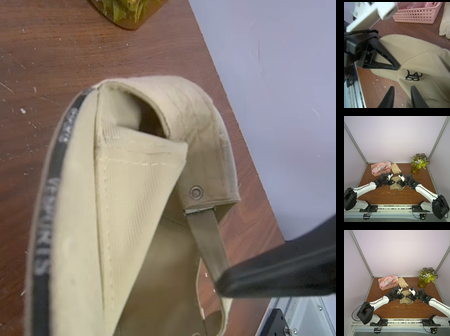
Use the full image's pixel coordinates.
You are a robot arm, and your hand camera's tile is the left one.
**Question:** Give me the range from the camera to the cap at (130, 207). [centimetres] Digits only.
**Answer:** 10.4

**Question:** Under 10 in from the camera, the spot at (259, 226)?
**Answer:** no

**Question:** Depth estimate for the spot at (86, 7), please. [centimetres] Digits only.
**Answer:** 35.2

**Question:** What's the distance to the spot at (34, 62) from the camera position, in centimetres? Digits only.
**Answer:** 26.0

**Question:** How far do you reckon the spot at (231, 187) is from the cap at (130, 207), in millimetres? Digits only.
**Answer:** 64

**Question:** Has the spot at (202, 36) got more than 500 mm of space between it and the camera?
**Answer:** yes

